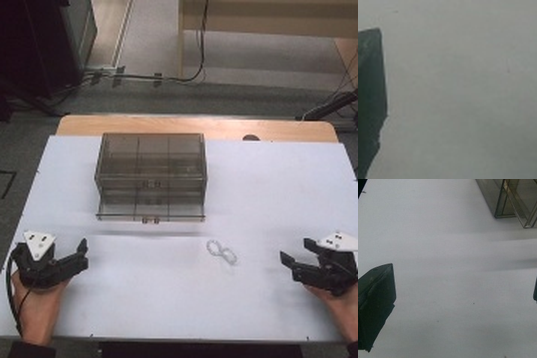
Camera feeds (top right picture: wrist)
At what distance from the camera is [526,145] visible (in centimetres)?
13.2

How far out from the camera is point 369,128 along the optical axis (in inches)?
3.64

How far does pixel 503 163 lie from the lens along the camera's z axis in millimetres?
130

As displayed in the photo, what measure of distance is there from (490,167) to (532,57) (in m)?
0.044

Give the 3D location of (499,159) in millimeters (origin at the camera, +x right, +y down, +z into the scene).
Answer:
(17, 23, 131)

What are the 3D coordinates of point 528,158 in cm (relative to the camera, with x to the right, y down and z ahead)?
(2.7, 2.2, 13.0)

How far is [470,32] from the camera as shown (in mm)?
155

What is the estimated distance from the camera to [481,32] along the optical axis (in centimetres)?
15.5

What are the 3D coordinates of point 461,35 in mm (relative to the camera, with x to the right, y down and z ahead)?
(6, -21, 155)

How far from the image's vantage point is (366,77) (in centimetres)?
9.0

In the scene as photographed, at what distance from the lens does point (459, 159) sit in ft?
0.436

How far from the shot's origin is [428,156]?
13.5cm

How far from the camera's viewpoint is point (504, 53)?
0.488 ft

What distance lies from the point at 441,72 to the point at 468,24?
2.3cm

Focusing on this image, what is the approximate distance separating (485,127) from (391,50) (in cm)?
4.8
